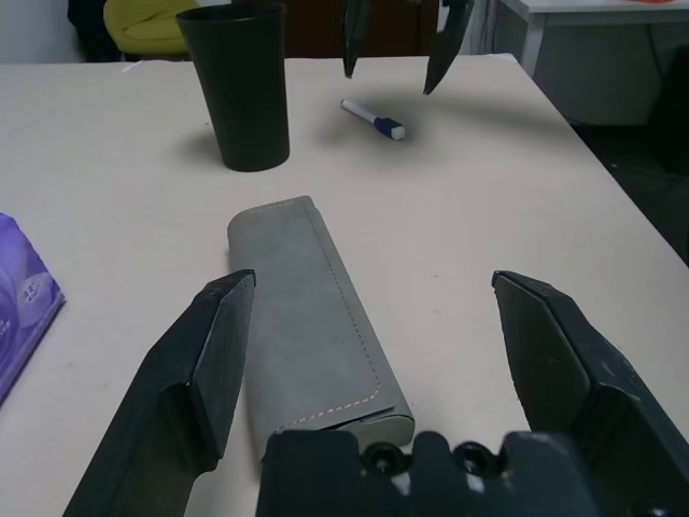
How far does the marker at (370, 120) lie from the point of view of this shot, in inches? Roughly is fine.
17
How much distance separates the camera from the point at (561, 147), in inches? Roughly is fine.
15
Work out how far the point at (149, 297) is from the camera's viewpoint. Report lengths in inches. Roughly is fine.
10
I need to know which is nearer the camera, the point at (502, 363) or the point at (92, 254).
point at (502, 363)
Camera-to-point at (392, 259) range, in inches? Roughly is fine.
10
